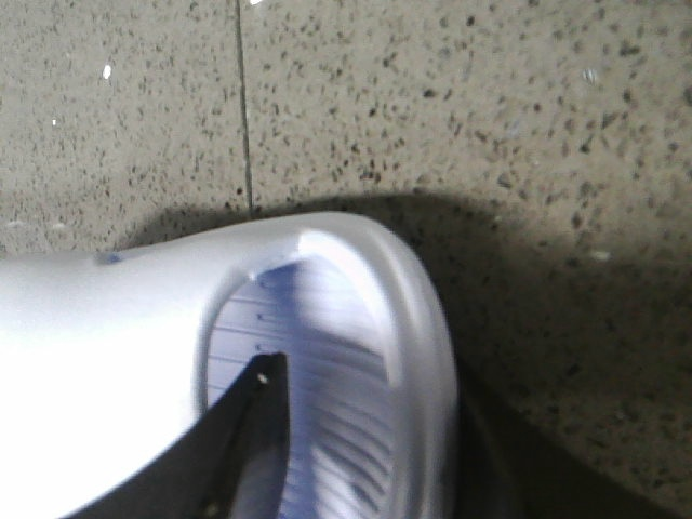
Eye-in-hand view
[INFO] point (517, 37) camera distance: 4.5 inches
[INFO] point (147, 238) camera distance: 7.6 inches
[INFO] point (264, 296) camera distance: 5.0 inches
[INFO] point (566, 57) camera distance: 4.3 inches
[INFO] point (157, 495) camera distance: 2.6 inches
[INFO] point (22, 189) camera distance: 9.6 inches
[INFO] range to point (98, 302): 5.2 inches
